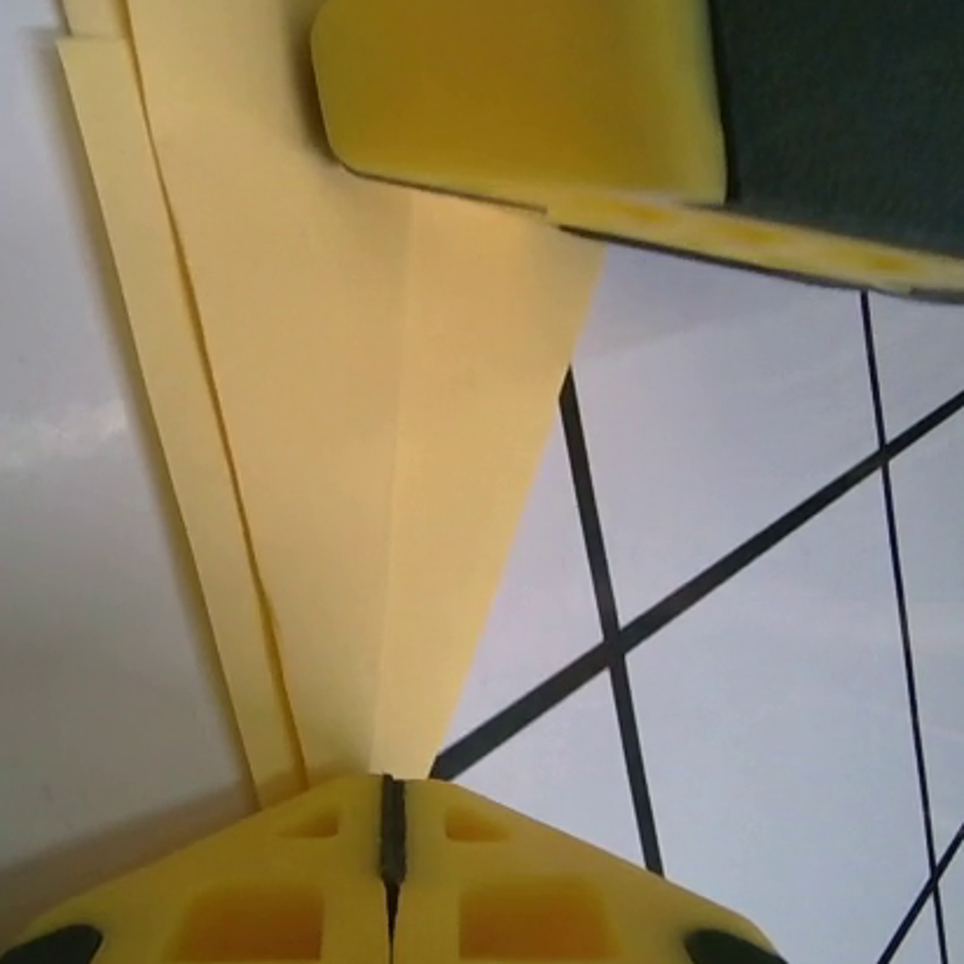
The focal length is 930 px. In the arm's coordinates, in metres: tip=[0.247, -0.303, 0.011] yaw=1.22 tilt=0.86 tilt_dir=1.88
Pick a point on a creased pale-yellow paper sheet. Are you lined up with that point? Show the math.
Creased pale-yellow paper sheet: pixel (354, 338)
Spot straight below the gripper: (358, 814)
Gap right in the image: about -0.001 m
Gap up in the image: about 0.051 m
Image right, in the arm's axes = (cos(yaw), sin(yaw)) = (cos(1.22), sin(1.22)) = (0.344, 0.939)
Image up, in the arm's axes = (-sin(yaw), cos(yaw)) = (-0.939, 0.344)
Move = gap right * image right + gap up * image up = -0.001 * (0.344, 0.939) + 0.051 * (-0.939, 0.344) = (-0.048, 0.017) m
New position = tip + move = (0.247, -0.303) + (-0.048, 0.017) = (0.199, -0.286) m
Length of the move = sqrt((-0.048)^2 + 0.017^2) = 0.051 m
Lined up (within 0.02 m)? 0.051 >= 0.02, so no
